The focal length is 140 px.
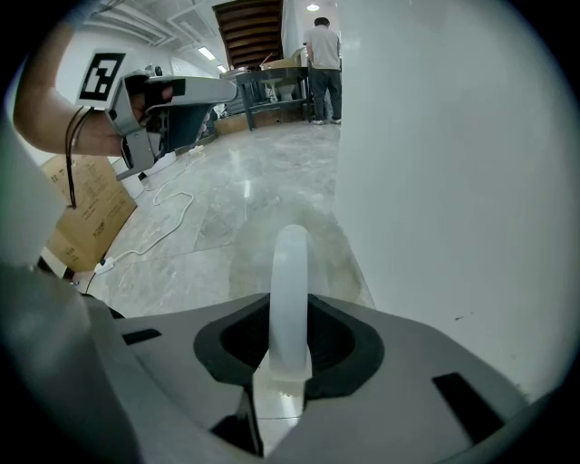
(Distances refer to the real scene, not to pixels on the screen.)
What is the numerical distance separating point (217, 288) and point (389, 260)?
1.228ft

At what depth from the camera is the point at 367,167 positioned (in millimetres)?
218

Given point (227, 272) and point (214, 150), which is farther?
point (214, 150)

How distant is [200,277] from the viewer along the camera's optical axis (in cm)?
31.1

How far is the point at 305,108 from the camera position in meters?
1.922

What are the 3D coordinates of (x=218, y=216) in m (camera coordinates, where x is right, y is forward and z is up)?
(-0.281, 0.473, 0.040)

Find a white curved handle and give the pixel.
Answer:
[290, 291]

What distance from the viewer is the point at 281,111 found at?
1.996 m

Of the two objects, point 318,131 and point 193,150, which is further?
point 193,150

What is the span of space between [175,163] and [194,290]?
1.857 meters

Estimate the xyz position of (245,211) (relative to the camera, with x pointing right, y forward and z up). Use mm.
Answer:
(-175, 474, 55)

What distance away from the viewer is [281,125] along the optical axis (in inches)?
71.88

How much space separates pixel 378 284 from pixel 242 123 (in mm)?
2923

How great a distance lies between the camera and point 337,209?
1.287ft

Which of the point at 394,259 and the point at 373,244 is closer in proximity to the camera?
the point at 394,259

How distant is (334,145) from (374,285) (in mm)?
985

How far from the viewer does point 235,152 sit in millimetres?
1036

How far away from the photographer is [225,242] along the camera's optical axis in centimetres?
38.6
